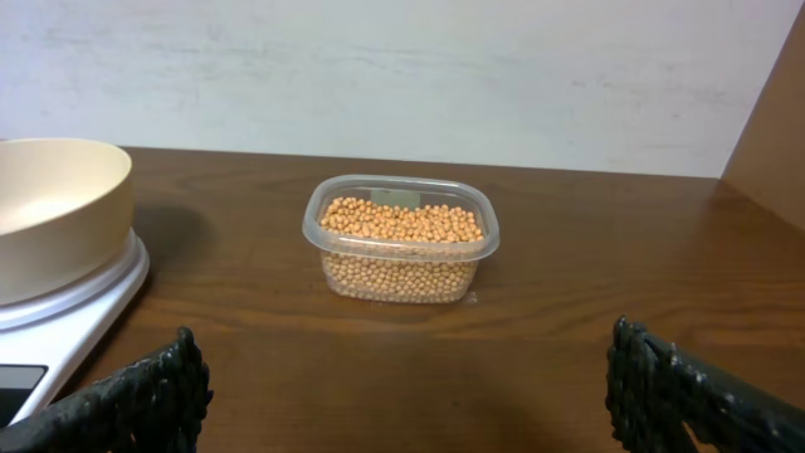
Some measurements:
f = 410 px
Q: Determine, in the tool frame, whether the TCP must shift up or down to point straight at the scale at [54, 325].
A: Down
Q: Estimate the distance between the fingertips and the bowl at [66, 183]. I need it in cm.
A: 38.8 cm
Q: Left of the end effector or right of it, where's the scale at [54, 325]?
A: Left
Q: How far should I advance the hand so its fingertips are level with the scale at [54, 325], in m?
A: 0.149 m
